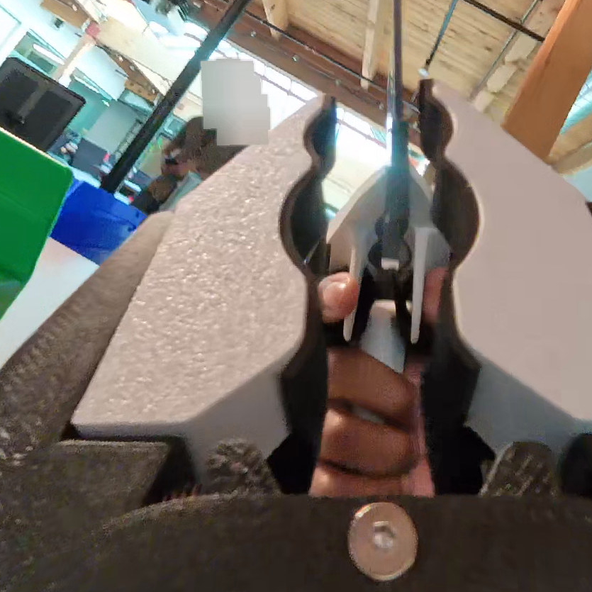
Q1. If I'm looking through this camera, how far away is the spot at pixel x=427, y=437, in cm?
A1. roughly 26.9 cm

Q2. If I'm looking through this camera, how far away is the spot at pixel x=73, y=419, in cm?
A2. roughly 7.4 cm

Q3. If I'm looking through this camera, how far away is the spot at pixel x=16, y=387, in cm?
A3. roughly 7.8 cm

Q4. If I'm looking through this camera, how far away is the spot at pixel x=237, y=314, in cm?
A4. roughly 8.1 cm

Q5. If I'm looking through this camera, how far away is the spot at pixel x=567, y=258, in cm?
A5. roughly 8.0 cm

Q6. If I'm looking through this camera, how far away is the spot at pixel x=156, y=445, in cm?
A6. roughly 7.1 cm

